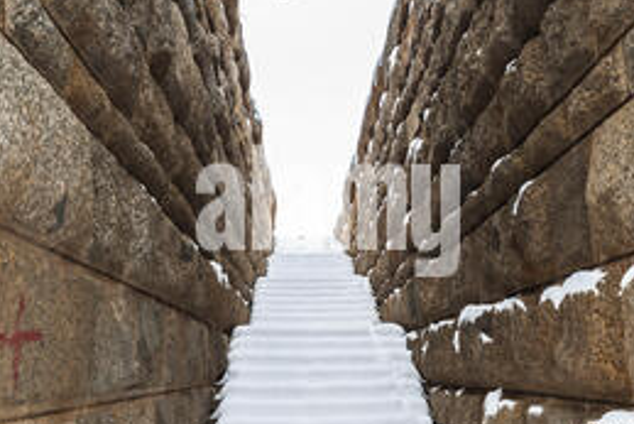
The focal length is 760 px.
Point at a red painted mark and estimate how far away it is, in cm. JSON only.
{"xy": [18, 341], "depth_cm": 183.3}
